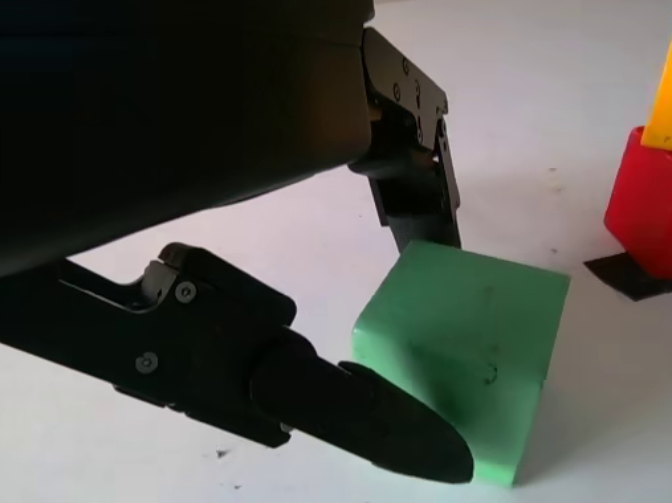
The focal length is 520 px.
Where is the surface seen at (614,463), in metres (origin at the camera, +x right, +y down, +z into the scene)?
(0.086, 0.066, 0.159)

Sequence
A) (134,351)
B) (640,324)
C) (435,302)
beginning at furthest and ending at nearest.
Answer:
1. (640,324)
2. (435,302)
3. (134,351)

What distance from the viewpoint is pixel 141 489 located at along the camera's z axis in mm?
160

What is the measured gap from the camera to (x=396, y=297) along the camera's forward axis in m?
0.149

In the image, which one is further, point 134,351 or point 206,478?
point 206,478

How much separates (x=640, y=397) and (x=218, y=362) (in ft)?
0.511

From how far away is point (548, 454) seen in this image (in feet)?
0.533

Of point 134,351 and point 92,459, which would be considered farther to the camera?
point 92,459

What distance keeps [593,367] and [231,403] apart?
5.87 inches

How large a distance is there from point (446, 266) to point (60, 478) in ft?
0.463

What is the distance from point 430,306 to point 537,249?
12.1 cm

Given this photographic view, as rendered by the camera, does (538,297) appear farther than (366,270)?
No

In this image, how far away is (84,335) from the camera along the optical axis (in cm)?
7.5

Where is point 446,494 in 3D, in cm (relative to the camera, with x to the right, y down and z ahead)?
(3.3, 7.3, 15.4)

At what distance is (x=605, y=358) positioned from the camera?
19.1 cm

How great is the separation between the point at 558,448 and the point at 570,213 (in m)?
0.139

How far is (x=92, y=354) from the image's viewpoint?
0.076 metres

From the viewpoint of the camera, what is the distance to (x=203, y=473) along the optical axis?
16.3 centimetres

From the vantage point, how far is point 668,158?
20.3 centimetres

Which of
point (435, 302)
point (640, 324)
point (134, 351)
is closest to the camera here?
point (134, 351)

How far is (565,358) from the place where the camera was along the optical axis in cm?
19.3

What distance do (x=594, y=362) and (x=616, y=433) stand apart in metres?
0.030

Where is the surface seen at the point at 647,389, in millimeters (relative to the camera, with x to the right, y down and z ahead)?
(108, 48, 179)
